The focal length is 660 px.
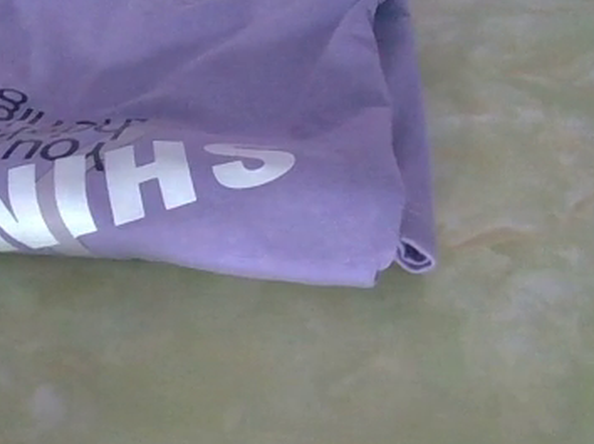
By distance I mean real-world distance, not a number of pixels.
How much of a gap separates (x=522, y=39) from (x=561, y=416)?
208 mm

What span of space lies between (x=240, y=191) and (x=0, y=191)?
0.266 feet

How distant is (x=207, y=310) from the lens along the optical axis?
215 mm

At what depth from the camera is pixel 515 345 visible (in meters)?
0.207

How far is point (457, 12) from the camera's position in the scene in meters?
0.358

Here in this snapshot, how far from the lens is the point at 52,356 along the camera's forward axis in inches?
7.93

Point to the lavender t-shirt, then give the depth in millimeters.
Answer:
[173,108], 265 millimeters

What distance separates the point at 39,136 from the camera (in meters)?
0.234

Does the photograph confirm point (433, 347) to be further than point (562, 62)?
No

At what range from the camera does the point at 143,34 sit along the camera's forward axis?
0.991 ft

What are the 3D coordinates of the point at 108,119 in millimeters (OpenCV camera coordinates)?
(-77, -42, 263)

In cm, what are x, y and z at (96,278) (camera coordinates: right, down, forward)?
(-7.1, 2.0, 22.5)

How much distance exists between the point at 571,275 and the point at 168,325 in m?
0.132

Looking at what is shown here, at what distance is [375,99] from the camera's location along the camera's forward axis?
25.8 centimetres

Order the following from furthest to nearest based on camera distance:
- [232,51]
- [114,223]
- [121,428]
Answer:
[232,51] > [114,223] > [121,428]

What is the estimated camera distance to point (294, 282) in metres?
0.224

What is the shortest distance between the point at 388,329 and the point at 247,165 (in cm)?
6.8

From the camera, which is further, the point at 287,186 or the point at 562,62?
the point at 562,62
